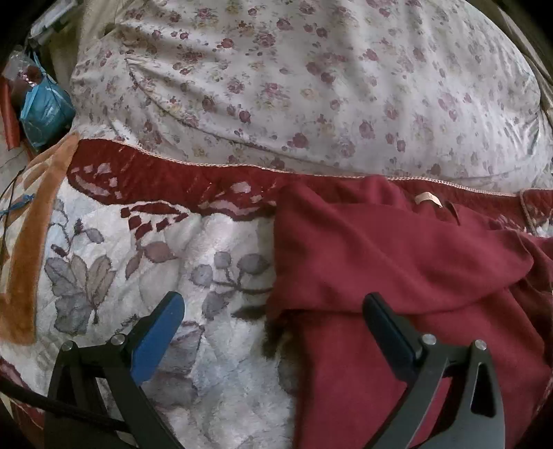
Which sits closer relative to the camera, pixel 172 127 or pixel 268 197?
pixel 268 197

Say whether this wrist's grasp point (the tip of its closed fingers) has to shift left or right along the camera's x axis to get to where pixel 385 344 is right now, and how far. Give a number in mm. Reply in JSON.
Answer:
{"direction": "right", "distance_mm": 51}

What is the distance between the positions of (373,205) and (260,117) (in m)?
0.223

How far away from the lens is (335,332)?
131 mm

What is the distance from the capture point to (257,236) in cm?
22.4

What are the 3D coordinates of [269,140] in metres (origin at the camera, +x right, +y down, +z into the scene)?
(-0.007, -0.145, 0.315)

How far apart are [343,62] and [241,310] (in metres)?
0.378

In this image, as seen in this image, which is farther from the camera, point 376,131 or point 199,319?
point 376,131

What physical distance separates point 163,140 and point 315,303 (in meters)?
0.371

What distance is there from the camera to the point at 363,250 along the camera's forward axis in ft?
0.503

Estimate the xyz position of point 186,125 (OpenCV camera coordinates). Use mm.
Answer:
(-152, -185, 313)

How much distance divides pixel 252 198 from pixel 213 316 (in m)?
0.163

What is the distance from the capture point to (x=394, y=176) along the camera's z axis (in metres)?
0.320

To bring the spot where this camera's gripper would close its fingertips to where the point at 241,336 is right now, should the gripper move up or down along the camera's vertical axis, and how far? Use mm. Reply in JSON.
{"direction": "down", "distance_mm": 47}

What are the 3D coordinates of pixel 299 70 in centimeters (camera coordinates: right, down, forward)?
(4.3, -26.2, 27.1)

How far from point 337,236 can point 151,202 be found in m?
0.275

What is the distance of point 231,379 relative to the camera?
0.411ft

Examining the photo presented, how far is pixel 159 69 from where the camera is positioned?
0.917 feet

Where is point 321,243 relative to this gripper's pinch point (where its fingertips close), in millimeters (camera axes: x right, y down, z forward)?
(37, -25, 32)

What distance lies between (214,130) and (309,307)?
31.0cm

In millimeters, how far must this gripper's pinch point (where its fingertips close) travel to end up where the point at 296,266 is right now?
29

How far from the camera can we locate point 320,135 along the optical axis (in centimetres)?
30.2

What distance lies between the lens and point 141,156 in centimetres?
31.1

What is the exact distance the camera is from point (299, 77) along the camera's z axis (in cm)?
27.4

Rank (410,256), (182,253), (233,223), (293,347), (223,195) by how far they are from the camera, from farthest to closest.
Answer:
(223,195)
(233,223)
(182,253)
(410,256)
(293,347)

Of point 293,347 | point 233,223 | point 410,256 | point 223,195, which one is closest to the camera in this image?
point 293,347

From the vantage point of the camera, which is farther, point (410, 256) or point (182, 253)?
point (182, 253)
